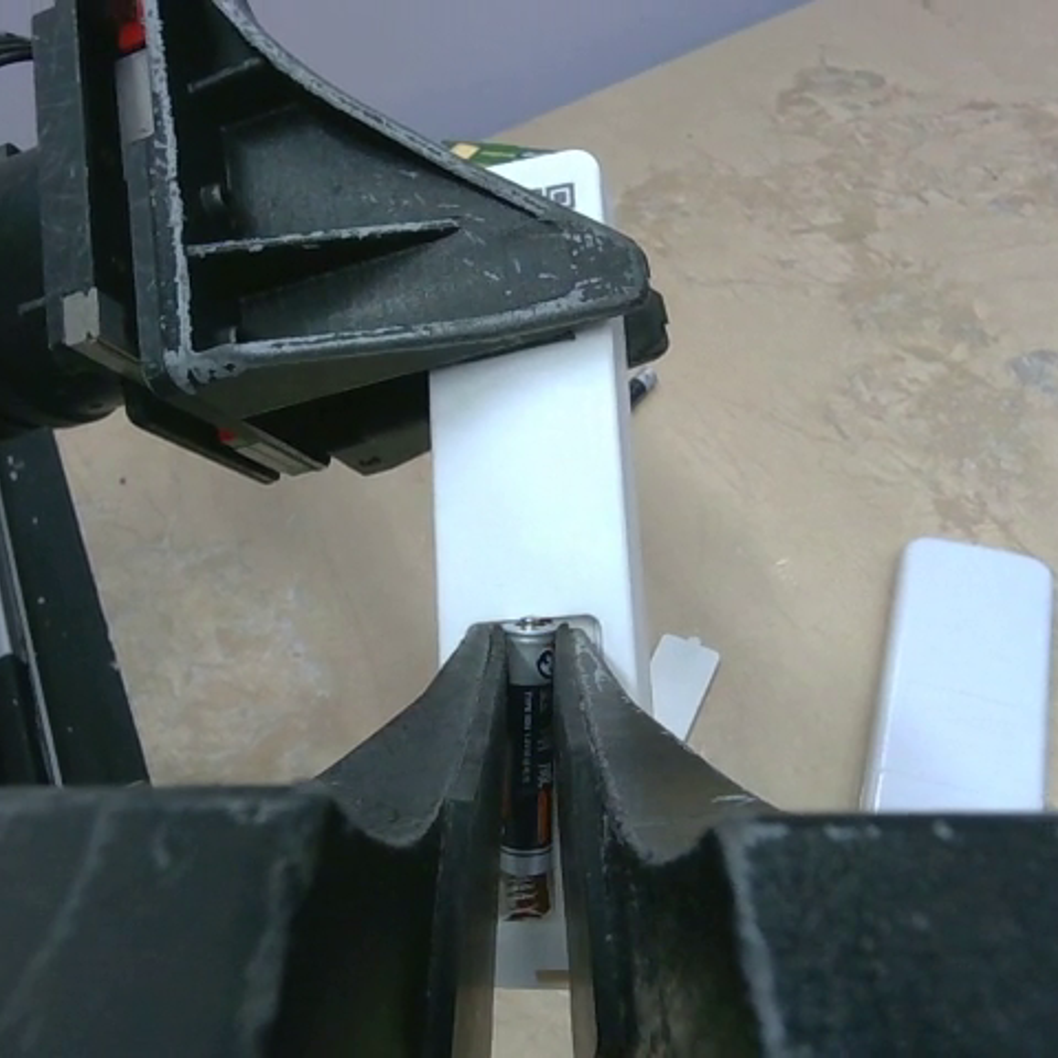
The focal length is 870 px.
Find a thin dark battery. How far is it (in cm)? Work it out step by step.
Pixel: (527, 810)
Edge pixels: (527, 918), (530, 620)
Size in pixels = √((530 − 527)² + (918 − 620)²) = 298 px
Real size ≈ 5.2 cm
Depth = focal length × real size ÷ size in pixels = 870 × 5.2 ÷ 298 = 15.2 cm
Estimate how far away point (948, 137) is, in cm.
50.0
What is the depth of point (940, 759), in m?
0.284
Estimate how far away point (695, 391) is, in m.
0.413
